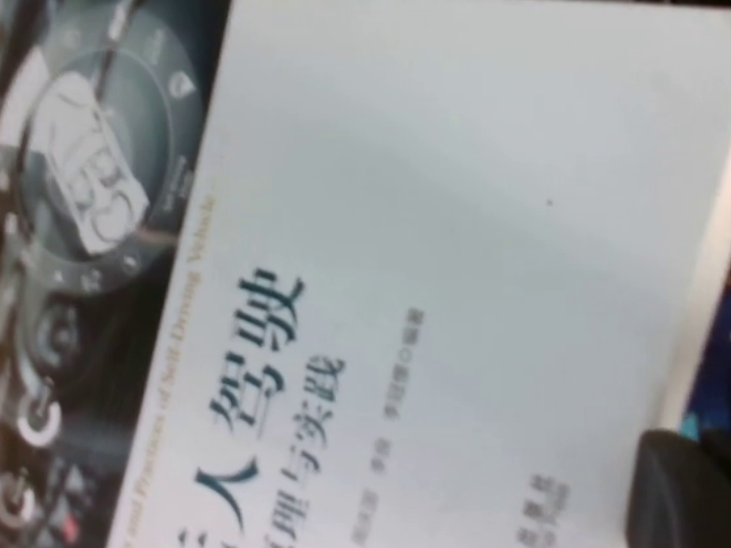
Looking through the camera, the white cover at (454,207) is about 13.6cm away.
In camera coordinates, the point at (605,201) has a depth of 12.5cm.
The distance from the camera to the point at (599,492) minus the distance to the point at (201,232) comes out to -4.0cm.
